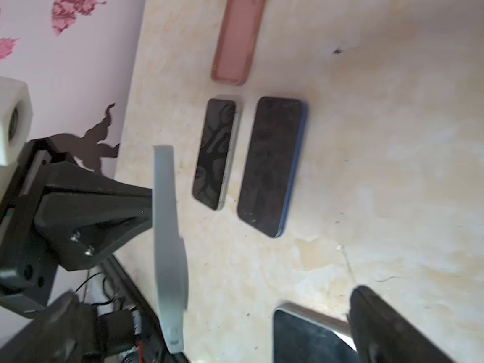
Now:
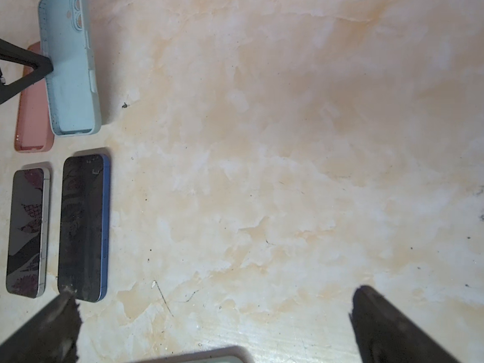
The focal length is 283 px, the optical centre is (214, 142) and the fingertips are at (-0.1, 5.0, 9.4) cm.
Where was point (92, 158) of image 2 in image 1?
[290, 103]
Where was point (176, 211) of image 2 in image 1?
[386, 184]
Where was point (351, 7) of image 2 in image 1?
out of view
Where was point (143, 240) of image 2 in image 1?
[334, 200]
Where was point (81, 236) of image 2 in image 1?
[266, 174]
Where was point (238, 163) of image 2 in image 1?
out of view
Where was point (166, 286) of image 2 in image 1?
[355, 256]
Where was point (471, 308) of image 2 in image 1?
out of view
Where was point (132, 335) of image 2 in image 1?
[304, 281]
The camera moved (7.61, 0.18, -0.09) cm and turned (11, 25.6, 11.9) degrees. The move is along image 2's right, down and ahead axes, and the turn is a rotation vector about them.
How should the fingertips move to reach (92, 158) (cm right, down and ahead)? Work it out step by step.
Match in image 1: (290, 103)
Lens distortion: small
With the camera's turn undone = (290, 103) rotated by (-11, -25.6, -11.9) degrees = (158, 157)
Shift in x = 158 - 92 = 66 px
Pixels from centre = 158 - 214 = -56 px
Depth = (focal length × move right - pixels from centre × move ahead) / shift = (283 × 7.61 - (-56) × (-0.09)) / 66 = (2153.63 - 5.04) / 66 = 2148.59 / 66 = 32.6 cm
Right of the camera = (x - centre x) × depth / focal length = (92 - 214) × 32.6 / 283 = -14.1 cm
Down from the camera = (y - centre y) × depth / focal length = (158 - 142) × 32.6 / 283 = 1.8 cm
From the fingertips = (right, down, depth) - fingertips = (-14.1, 1.8, 32.6) - (-0.1, 5.0, 9.4) = (-14.0, -3.2, 23.2) cm
Between the fingers? no
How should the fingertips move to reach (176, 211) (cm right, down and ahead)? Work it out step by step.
Match in image 1: (386, 184)
Lens distortion: small
With the camera's turn undone = (386, 184) rotated by (-11, -25.6, -11.9) degrees = (255, 211)
Shift in x = 255 - 176 = 79 px
Pixels from centre = 255 - 214 = 41 px
Depth = (focal length × move right - pixels from centre × move ahead) / shift = (283 × 7.61 - 41 × (-0.09)) / 79 = (2153.63 - (-3.69)) / 79 = 2157.32 / 79 = 27.3 cm
Right of the camera ≈ -3.6 cm
Down from the camera ≈ 6.3 cm
From the fingertips = (right, down, depth) - fingertips = (-3.6, 6.3, 27.3) - (-0.1, 5.0, 9.4) = (-3.5, 1.3, 17.9) cm
Between the fingers? no
